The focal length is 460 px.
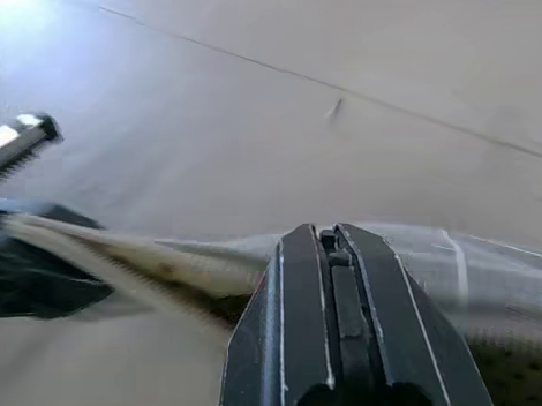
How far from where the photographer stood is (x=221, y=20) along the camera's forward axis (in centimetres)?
37.7

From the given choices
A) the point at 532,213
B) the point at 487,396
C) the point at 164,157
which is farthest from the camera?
the point at 164,157

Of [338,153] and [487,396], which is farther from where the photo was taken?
[338,153]

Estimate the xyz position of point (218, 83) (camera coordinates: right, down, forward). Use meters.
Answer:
(-0.037, -0.085, 0.322)

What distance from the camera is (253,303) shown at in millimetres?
70

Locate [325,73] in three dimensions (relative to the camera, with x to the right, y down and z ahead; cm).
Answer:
(3.7, -8.7, 30.2)

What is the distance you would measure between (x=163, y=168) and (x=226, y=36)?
5.61 inches

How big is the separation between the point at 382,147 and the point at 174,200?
12.0cm

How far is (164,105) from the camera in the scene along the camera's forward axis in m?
0.32

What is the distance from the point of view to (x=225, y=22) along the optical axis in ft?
1.22

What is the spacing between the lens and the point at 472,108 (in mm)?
255

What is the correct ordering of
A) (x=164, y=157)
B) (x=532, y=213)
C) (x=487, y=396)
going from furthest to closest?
(x=164, y=157) → (x=532, y=213) → (x=487, y=396)

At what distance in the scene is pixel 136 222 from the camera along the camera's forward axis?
25.3cm

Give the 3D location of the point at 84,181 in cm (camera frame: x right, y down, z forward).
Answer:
(-11.6, -1.3, 28.4)

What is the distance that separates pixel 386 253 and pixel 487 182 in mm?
169

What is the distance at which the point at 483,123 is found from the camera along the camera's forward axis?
0.25 metres

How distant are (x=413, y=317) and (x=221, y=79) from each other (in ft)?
0.94

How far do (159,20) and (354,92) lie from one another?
0.21m

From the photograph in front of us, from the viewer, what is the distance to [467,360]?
0.197 ft

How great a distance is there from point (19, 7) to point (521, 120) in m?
0.51

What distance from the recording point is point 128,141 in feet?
0.99

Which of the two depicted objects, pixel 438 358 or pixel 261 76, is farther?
pixel 261 76

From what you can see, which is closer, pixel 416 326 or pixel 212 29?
pixel 416 326
